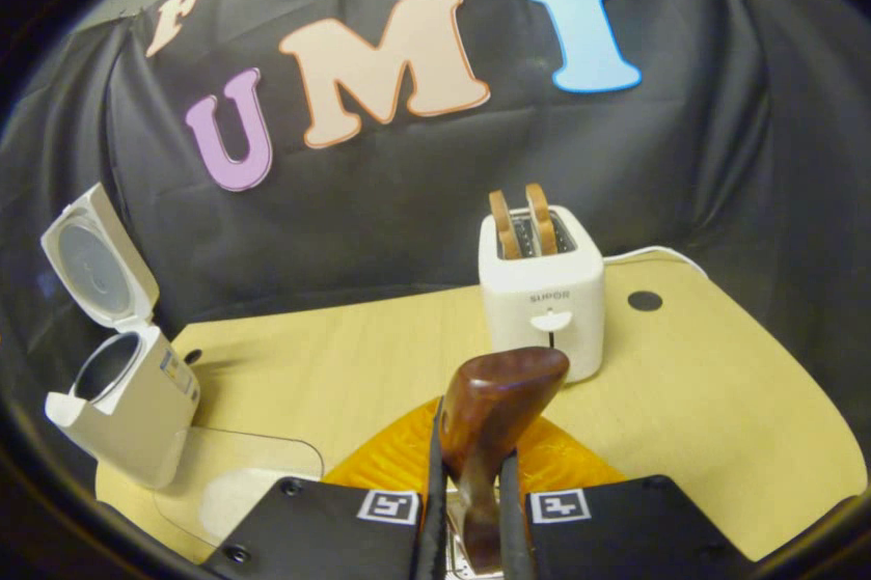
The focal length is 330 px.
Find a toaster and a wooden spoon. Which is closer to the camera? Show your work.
Toaster: at (543, 295), depth ≈ 28.9 cm
Wooden spoon: at (491, 414), depth ≈ 7.9 cm
Comparison: 7.9 < 28.9
Closer: wooden spoon
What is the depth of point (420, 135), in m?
0.56
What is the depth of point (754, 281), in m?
0.57
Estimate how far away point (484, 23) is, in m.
0.46
